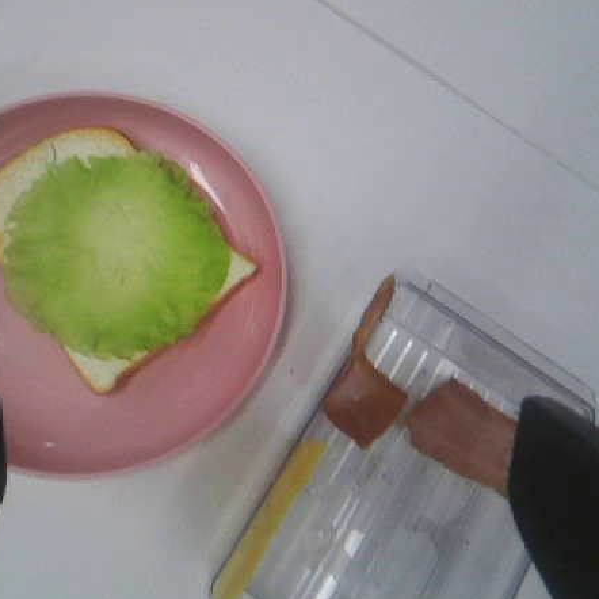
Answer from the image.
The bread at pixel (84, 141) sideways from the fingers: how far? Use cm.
left by 9 centimetres
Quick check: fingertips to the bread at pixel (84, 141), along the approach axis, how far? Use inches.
11 inches
